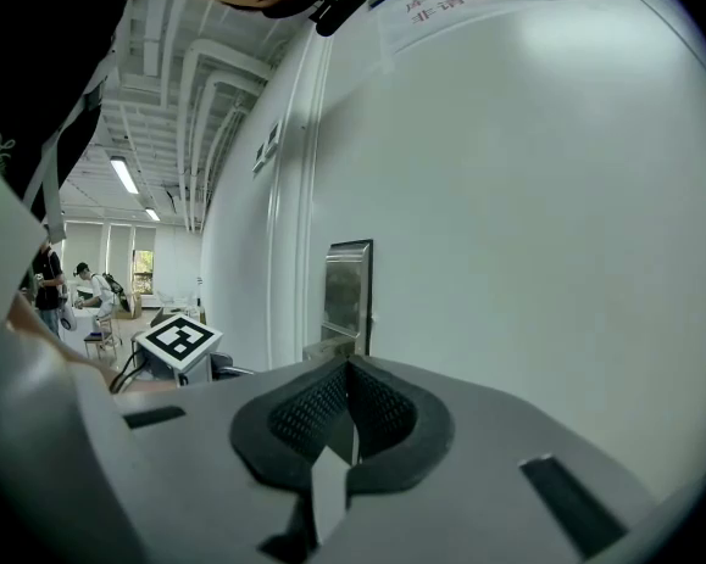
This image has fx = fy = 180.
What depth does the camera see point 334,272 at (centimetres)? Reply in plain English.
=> Depth: 22.4 centimeters.
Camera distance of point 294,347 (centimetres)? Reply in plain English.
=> Around 30.3 centimeters.
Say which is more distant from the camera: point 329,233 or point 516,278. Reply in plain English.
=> The farther one is point 329,233.
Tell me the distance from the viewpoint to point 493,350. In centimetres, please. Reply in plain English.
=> Depth: 11.7 centimeters.
